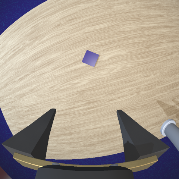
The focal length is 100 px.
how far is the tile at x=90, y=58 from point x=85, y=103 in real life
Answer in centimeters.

17.2 cm

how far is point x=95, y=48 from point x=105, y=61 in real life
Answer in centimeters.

5.8 cm

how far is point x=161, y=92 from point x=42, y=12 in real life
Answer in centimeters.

63.0 cm

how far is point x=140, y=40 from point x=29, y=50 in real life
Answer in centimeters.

47.0 cm

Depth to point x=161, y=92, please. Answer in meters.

0.345 m

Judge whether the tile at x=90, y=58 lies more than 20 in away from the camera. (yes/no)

no

